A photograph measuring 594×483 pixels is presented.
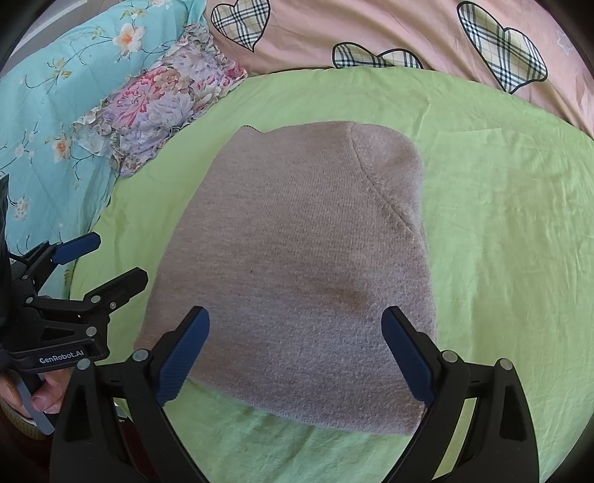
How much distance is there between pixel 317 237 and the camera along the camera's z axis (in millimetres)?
147

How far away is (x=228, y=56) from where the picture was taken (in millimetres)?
462

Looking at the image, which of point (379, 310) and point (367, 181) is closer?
point (379, 310)

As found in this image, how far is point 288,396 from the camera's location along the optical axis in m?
0.116

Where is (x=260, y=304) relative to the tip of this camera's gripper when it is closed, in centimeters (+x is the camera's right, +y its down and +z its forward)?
(-2.3, 0.2, 1.2)

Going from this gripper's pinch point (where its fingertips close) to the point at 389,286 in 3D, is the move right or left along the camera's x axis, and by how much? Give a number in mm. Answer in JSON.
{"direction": "right", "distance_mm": 56}

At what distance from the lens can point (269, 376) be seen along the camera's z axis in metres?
0.124

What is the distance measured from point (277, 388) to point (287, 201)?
12.9 centimetres

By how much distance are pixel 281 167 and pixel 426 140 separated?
8.10 inches

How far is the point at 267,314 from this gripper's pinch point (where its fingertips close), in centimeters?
2.2

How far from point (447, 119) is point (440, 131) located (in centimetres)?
3.9

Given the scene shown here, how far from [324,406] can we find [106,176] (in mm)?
611

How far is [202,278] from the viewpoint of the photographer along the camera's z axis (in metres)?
0.152

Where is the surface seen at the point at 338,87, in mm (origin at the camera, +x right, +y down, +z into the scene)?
(84, -299, 354)

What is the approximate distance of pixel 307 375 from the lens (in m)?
0.121

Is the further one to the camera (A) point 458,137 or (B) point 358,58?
(B) point 358,58

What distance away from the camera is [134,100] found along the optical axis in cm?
35.4

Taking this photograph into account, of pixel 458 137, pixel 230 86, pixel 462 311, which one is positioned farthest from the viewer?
pixel 230 86

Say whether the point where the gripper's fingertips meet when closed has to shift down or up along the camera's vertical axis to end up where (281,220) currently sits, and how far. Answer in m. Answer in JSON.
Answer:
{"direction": "up", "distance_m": 0.054}

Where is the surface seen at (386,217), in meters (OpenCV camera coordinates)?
(0.064, -0.018, 0.148)

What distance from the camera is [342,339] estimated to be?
12.6cm

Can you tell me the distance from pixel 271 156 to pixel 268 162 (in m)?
0.013

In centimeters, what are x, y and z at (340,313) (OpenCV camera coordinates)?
(2.8, 4.1, 13.0)

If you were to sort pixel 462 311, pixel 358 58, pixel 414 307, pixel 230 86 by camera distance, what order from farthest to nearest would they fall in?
pixel 230 86, pixel 358 58, pixel 462 311, pixel 414 307

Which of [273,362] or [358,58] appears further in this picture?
[358,58]

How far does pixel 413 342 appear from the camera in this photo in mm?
76

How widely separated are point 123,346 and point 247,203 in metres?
0.220
